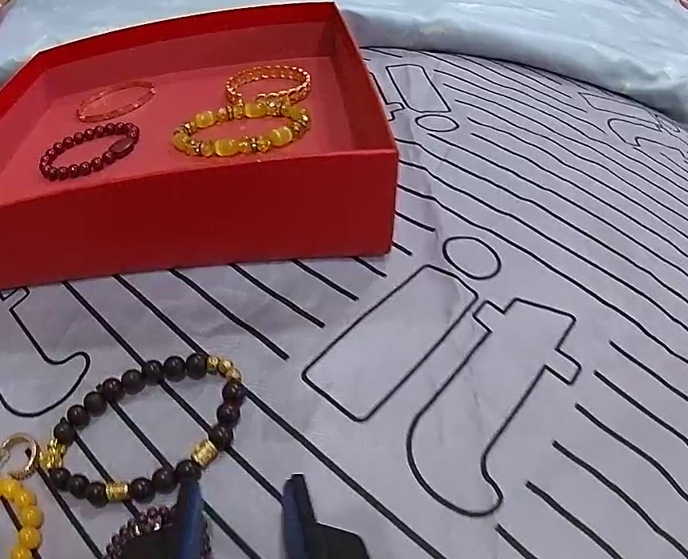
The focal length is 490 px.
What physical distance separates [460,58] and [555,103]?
0.274 ft

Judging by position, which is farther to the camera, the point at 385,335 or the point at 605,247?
the point at 605,247

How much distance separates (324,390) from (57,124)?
29.8 centimetres

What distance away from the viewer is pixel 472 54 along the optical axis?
36.9 cm

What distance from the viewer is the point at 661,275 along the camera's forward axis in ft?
0.69

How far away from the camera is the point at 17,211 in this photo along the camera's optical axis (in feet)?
0.54

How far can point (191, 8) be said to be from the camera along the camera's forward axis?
0.39 metres

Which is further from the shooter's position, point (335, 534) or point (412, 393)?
point (412, 393)

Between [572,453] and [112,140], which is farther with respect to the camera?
[112,140]

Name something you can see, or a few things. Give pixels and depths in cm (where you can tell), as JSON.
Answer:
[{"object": "gold earring", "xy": [19, 457], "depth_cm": 14.2}, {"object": "red tray", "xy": [150, 235], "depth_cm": 18.6}, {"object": "purple bead strand", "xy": [119, 544]}]

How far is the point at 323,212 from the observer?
187mm

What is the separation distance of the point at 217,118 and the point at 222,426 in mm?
210

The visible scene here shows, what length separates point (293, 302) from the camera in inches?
7.52

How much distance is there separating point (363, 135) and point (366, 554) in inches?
7.94

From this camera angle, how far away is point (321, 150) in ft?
0.87

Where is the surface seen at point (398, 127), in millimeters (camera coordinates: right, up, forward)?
(34, 90, 285)

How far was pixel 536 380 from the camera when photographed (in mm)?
169

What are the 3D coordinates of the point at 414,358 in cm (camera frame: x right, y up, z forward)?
(2.5, -2.7, 17.4)
